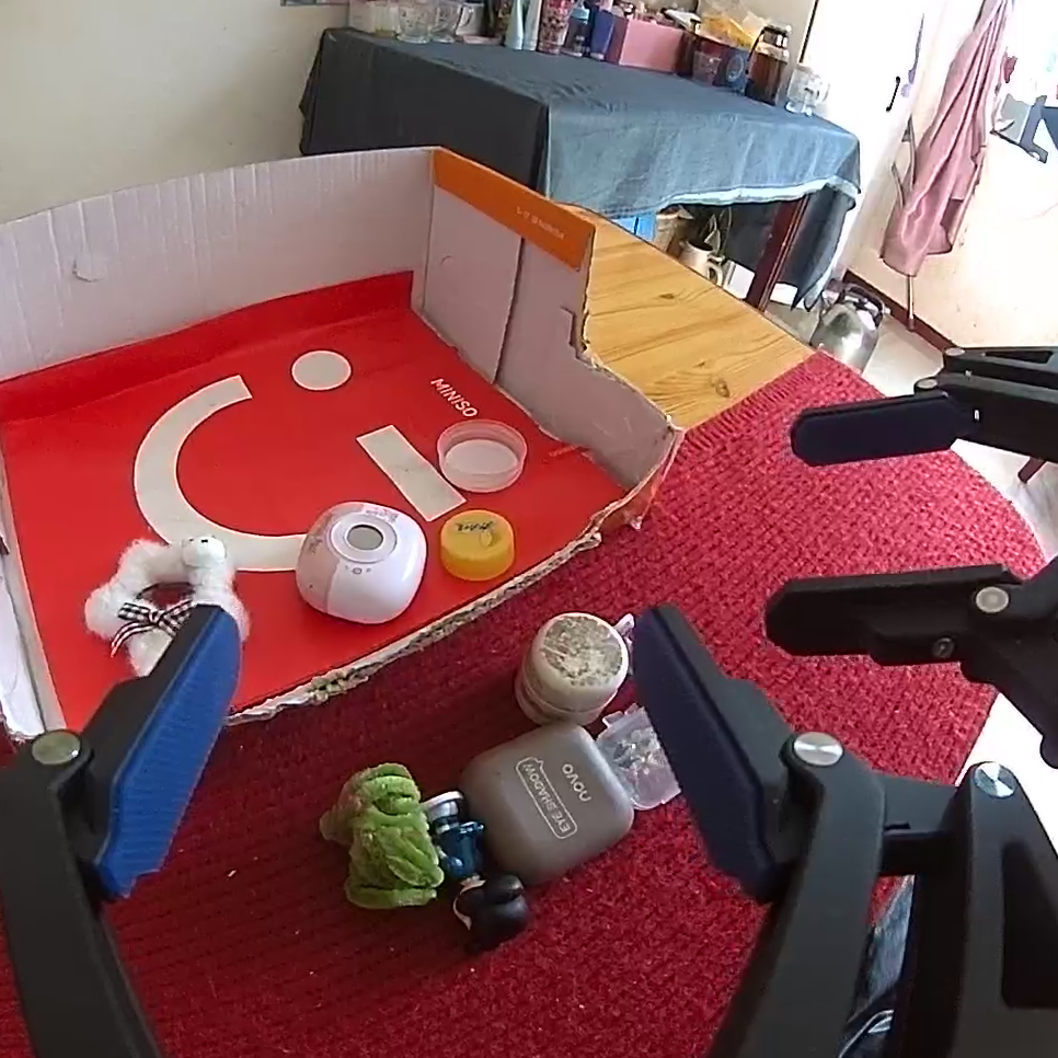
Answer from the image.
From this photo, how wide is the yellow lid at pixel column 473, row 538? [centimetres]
2.9 cm
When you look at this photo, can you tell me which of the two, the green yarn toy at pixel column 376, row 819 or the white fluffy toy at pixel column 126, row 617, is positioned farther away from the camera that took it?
The white fluffy toy
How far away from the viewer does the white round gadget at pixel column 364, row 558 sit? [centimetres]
23.7 cm
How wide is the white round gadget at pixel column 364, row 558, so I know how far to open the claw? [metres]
0.045 m
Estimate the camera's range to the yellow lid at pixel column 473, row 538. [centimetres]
26.4 cm
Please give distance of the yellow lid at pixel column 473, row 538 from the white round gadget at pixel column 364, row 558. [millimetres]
49 mm
